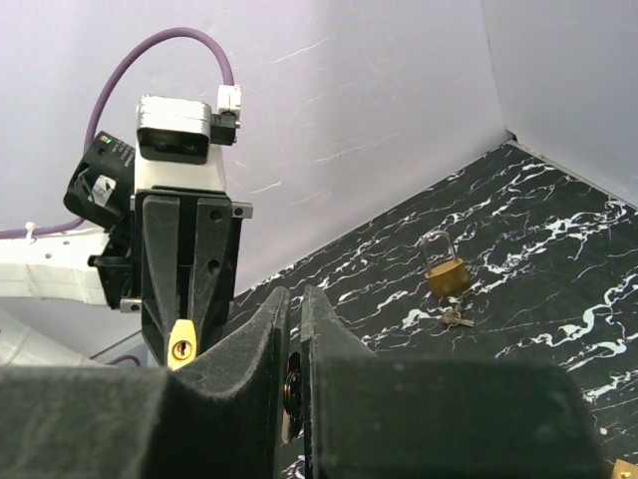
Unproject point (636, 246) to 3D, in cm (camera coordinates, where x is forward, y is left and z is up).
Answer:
(56.1, -41.7, -1.0)

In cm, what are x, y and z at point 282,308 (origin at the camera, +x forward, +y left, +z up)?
(12.0, 1.0, -1.9)

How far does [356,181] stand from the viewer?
841 millimetres

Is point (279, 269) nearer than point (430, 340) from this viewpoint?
No

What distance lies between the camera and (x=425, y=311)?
0.624m

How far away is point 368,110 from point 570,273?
1.386 feet

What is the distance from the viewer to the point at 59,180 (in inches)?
27.02

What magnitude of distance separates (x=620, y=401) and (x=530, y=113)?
51.3cm

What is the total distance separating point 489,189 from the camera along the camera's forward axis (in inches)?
29.83

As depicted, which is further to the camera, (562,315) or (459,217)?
(459,217)

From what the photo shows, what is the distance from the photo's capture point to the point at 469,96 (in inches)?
32.16

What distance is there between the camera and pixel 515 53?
72.1 centimetres

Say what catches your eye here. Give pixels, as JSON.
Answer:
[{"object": "key", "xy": [291, 384]}]

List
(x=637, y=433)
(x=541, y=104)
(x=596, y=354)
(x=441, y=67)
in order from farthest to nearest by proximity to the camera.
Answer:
(x=441, y=67) > (x=541, y=104) > (x=596, y=354) > (x=637, y=433)

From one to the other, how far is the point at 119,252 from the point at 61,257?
0.169 feet

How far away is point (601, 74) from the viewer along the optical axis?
0.577 metres

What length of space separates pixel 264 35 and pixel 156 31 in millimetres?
158

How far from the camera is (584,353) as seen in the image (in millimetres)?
489
